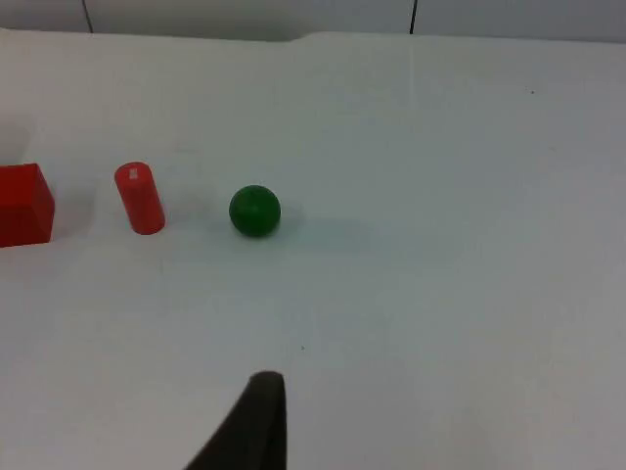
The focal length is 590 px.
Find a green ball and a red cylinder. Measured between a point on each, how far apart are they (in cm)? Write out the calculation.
Green ball: at (253, 211), depth ≈ 49.0 cm
Red cylinder: at (139, 198), depth ≈ 48.3 cm
Difference in the image plane ≈ 9.2 cm
Depth difference = 49.0 − 48.3 = 0.7 cm
Straight-line distance = √(difference in the image plane² + depth difference²) = √(9.2² + 0.7²) = 9.2 cm
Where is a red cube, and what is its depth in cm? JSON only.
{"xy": [21, 204], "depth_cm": 47.4}
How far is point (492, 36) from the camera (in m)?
0.76
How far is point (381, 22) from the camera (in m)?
0.75
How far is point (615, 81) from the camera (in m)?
0.69
